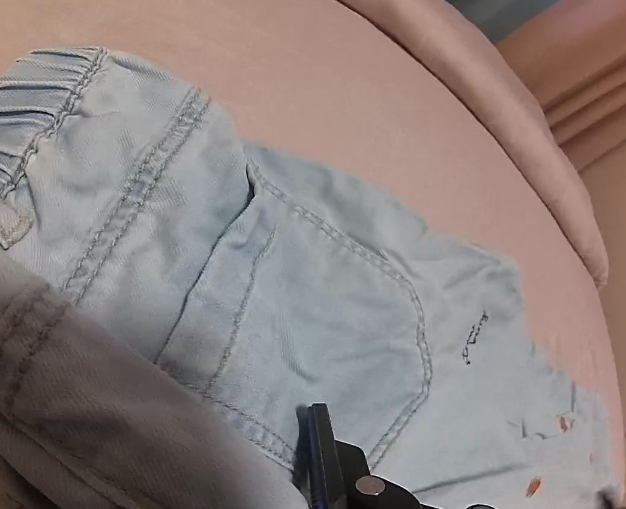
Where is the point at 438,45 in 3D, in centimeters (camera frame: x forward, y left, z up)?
(52.4, -20.8, 35.5)

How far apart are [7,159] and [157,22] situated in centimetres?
13.8

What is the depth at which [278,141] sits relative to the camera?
20.1 centimetres

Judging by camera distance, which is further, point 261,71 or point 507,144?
point 507,144

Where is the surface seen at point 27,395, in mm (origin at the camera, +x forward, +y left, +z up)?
(57, 60, -27)

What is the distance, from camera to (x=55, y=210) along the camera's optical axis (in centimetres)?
10.4

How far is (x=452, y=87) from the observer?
58.0cm

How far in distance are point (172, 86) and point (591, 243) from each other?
0.964m

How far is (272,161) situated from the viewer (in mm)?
183

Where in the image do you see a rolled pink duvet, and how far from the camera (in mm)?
(413, 11), 484 mm

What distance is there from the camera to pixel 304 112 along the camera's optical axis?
23.3cm

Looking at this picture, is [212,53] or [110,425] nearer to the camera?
[110,425]

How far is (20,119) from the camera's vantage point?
0.106 metres

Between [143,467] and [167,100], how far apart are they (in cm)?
15.0

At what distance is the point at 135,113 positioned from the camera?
14.0 centimetres

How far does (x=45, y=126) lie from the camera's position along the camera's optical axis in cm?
11.2

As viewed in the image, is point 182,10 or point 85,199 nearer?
point 85,199

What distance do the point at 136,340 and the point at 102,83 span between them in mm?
116
